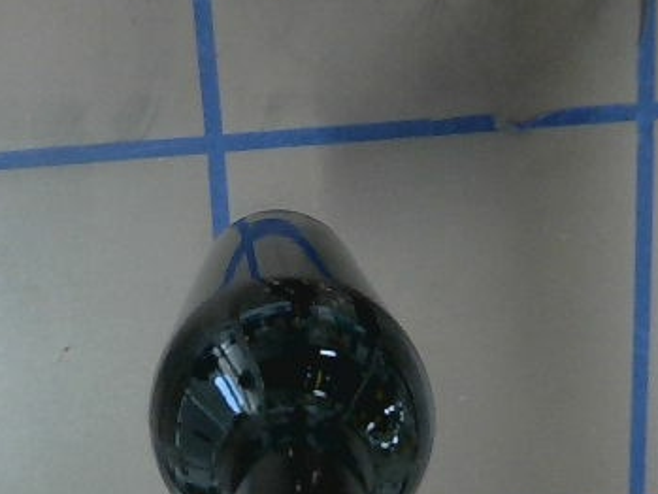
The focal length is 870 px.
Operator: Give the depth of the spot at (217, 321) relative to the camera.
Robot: I'd estimate 21.3 centimetres.
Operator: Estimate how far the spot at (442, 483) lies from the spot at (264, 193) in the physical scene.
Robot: Around 20.6 centimetres.
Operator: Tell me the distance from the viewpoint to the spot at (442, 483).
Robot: Roughly 53.2 centimetres.
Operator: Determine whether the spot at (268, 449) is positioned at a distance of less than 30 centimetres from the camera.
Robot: Yes.
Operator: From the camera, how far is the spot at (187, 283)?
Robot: Approximately 48.3 centimetres.
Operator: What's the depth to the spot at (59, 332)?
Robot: Looks like 47.9 centimetres.
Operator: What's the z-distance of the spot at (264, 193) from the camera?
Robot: Around 47.8 centimetres.
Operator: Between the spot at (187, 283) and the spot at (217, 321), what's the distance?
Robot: About 27.5 centimetres.
